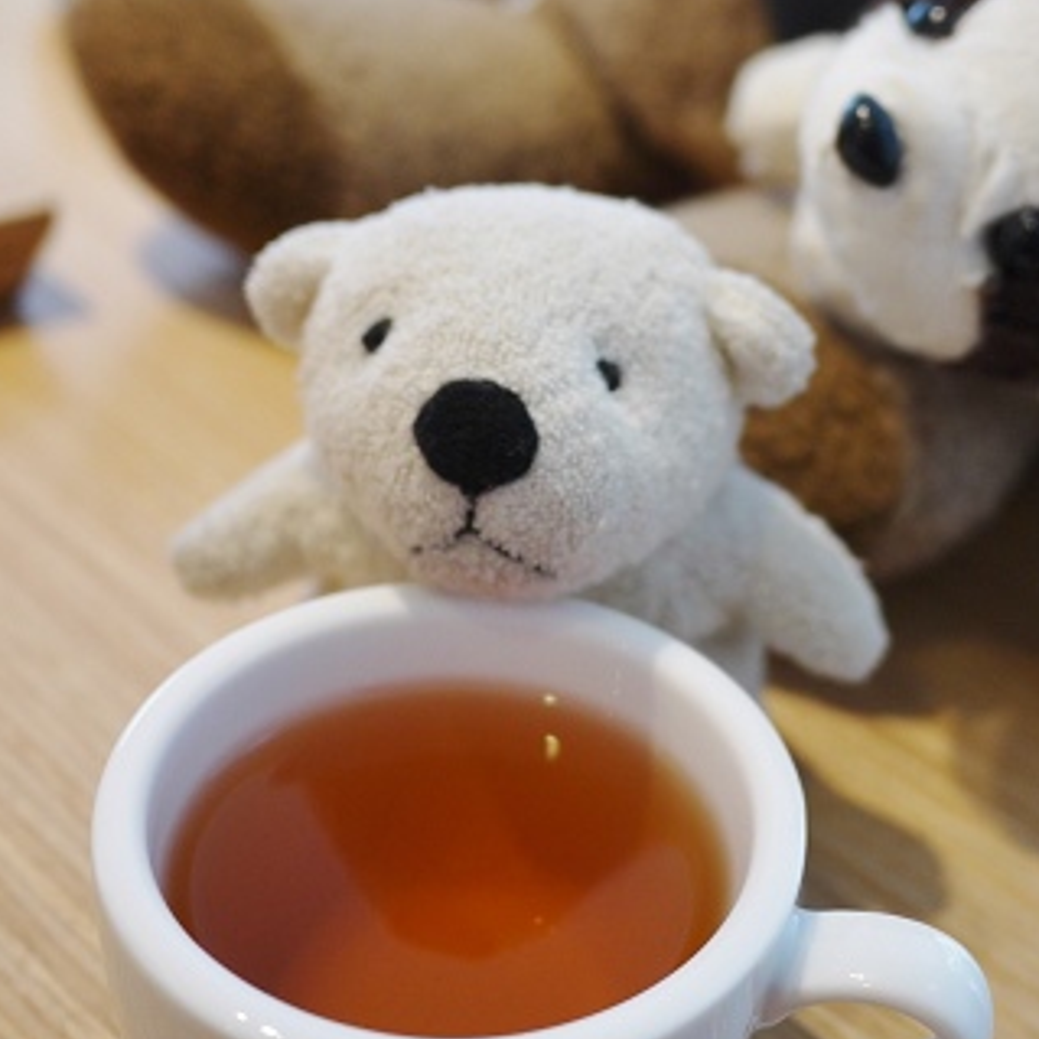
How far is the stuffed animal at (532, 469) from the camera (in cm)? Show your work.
Opposite edges: (180, 531), (883, 657)
Physical size ≈ 12.4 cm
Apparent size = √((883 − 180)² + (657 − 531)²) = 714 px
Focal length ≈ 1690 px
Distance from the camera = focal length × physical size ÷ apparent size = 1690 × 12.4 ÷ 714 = 29.4 cm
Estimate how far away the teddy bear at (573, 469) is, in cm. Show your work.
Opposite edges: (179, 533), (884, 656)
Physical size ≈ 12.5 cm
Apparent size = √((884 − 179)² + (656 − 533)²) = 716 px
Distance from the camera = focal length × physical size ÷ apparent size = 1690 × 12.5 ÷ 716 = 29.5 cm
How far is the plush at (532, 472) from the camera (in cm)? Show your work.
Opposite edges: (182, 529), (882, 659)
Physical size ≈ 12.4 cm
Apparent size = √((882 − 182)² + (659 − 529)²) = 712 px
Distance from the camera = focal length × physical size ÷ apparent size = 1690 × 12.4 ÷ 712 = 29.4 cm
